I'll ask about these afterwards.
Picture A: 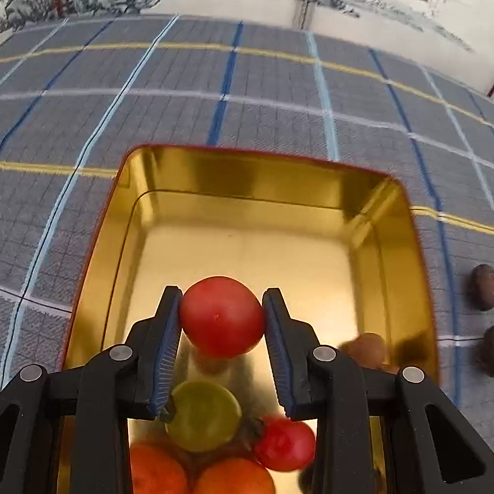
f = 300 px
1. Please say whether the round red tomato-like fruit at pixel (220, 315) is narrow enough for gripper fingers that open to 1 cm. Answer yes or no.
No
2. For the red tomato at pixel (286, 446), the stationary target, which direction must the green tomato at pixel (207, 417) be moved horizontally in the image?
Right
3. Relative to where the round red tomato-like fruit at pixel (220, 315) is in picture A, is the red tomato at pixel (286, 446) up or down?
Down
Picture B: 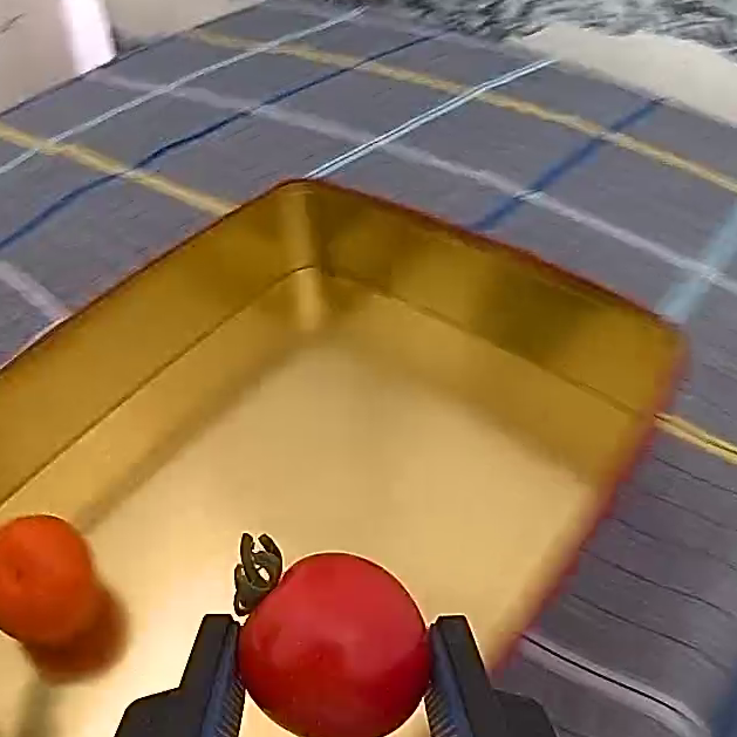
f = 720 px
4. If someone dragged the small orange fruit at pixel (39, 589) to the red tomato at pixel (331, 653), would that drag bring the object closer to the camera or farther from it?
Closer
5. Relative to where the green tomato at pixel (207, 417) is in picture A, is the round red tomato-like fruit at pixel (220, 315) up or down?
Up
